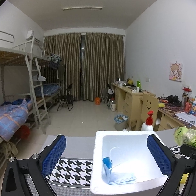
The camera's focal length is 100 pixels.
Let me know the depth of the white foam box at 99,156. Measure in cm. Leave out the unit.
Answer:
17
What depth does the camera see point 88,124 at in cm? Leave out the unit.
Answer:
209
distance from camera to point 81,106 in cm? Leave out the unit.
Answer:
324
